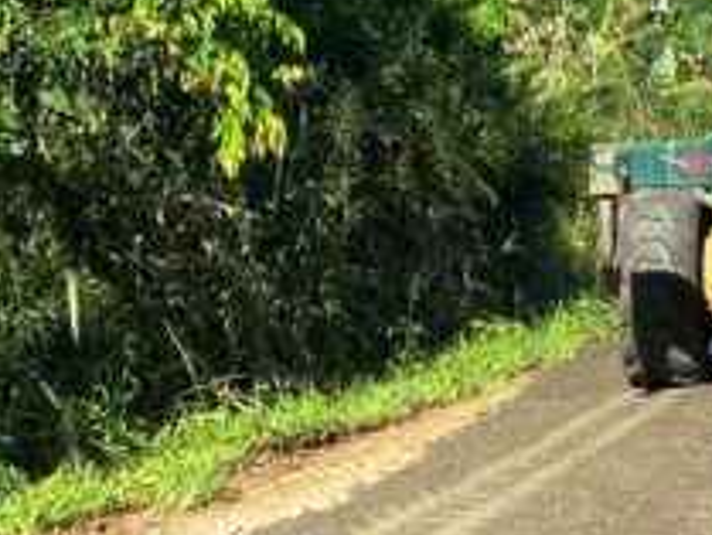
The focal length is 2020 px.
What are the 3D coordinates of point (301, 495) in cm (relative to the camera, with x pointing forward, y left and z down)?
(788, 20, 88)

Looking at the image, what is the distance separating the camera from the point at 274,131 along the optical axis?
1011 centimetres

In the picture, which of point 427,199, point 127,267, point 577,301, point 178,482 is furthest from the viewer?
point 577,301

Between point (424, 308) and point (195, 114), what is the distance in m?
4.47

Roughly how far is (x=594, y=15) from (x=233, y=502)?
16.4 m

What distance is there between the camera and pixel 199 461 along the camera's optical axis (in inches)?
352

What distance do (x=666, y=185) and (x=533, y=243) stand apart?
715 centimetres

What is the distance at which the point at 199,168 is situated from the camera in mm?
10853

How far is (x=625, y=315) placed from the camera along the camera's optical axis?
36.5 ft

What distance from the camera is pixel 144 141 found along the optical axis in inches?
406

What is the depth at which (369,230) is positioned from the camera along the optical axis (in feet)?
45.2

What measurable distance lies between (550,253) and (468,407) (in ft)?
24.7

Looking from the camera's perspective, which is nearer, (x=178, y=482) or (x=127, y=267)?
(x=178, y=482)

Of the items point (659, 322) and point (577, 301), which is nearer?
point (659, 322)

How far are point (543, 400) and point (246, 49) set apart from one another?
8.25ft

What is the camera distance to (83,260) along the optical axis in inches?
395

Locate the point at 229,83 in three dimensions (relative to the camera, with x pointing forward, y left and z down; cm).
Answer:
(982, 60, -89)

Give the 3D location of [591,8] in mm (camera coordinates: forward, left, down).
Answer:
(23523, -2764, -3049)

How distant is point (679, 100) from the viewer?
23.3 metres

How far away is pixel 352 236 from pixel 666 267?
3326mm

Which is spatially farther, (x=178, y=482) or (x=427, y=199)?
(x=427, y=199)

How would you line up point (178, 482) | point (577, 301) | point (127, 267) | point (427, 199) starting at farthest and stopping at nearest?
1. point (577, 301)
2. point (427, 199)
3. point (127, 267)
4. point (178, 482)

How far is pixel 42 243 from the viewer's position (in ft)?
31.2
